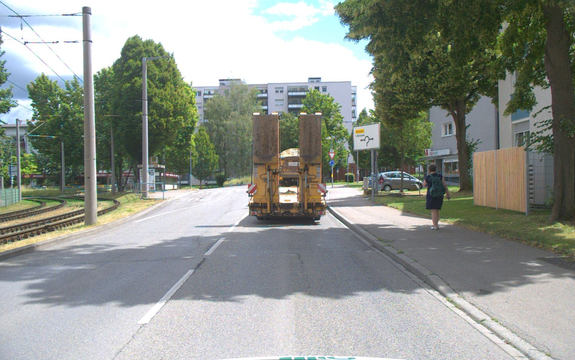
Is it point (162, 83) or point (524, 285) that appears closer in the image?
point (524, 285)

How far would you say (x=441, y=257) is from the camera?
869 centimetres

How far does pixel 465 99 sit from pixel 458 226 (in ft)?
57.4

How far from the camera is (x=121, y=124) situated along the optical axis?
4539 centimetres

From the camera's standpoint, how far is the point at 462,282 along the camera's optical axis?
689cm

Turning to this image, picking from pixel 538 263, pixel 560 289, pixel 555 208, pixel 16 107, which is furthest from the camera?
pixel 16 107

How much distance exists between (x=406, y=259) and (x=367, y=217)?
8.41m

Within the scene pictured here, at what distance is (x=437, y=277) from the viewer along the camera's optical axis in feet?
23.5

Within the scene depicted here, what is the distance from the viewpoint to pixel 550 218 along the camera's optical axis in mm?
12159

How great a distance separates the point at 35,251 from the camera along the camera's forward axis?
10027 mm

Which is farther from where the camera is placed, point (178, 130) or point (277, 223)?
point (178, 130)

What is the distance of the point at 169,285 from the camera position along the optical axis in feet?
22.5

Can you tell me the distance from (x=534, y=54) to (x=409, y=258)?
829 cm

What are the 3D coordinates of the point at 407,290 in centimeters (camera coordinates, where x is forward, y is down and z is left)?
(667, 148, -158)

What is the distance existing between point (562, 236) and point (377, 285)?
5165mm

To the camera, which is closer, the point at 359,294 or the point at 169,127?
the point at 359,294

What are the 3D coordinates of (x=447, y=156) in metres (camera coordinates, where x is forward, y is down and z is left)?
(47.32, -1.95, -15.18)

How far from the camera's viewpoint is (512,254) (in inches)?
341

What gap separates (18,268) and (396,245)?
716 cm

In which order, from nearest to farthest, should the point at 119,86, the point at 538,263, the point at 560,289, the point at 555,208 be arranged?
the point at 560,289, the point at 538,263, the point at 555,208, the point at 119,86

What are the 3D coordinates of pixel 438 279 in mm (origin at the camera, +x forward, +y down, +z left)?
(7097, 1430, -2146)

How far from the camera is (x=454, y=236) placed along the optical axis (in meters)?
11.2

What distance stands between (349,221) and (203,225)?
15.5ft
